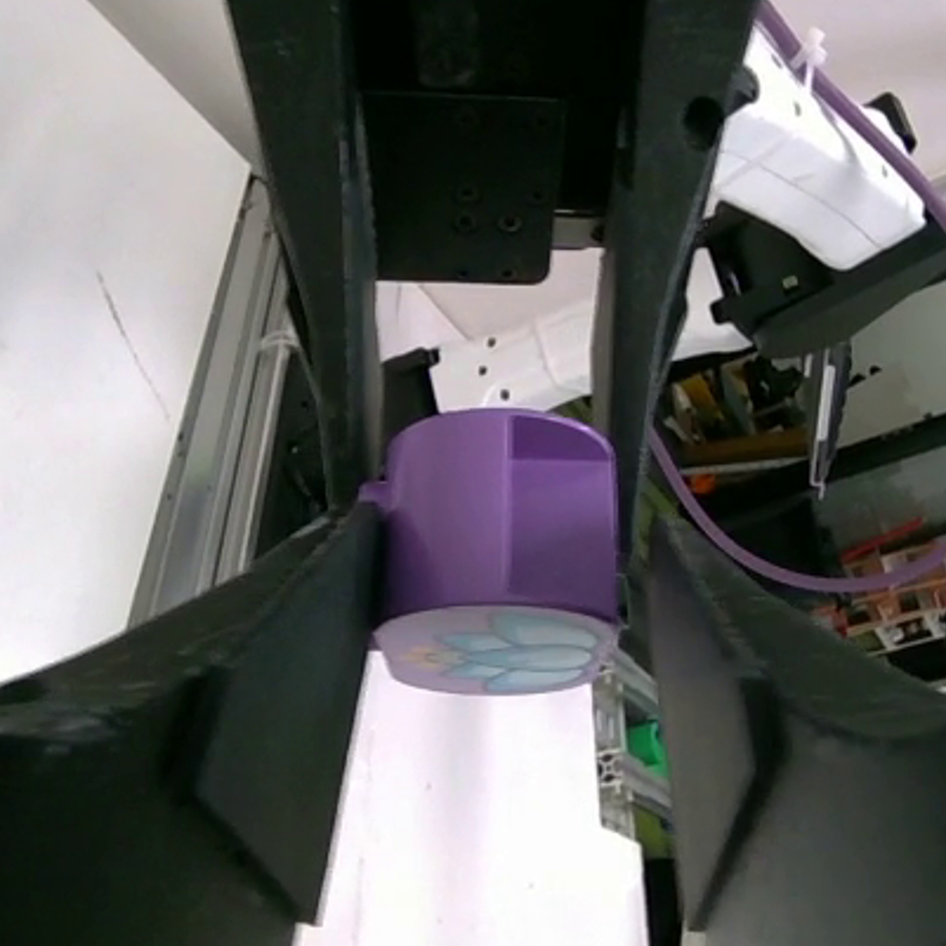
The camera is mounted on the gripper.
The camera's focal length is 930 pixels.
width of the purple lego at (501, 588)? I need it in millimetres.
36 millimetres
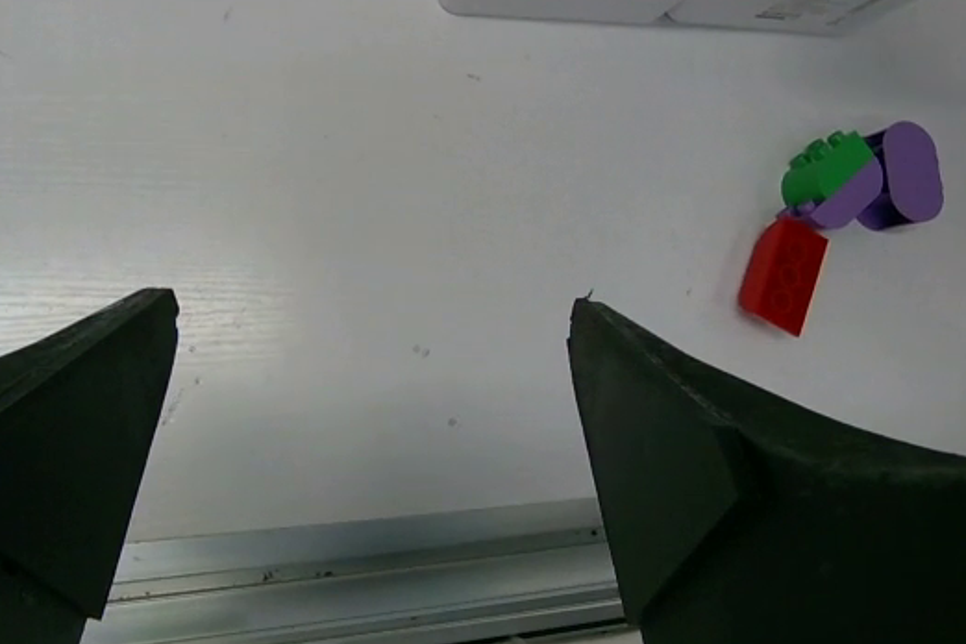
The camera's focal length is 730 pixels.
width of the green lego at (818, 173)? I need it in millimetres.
31 millimetres
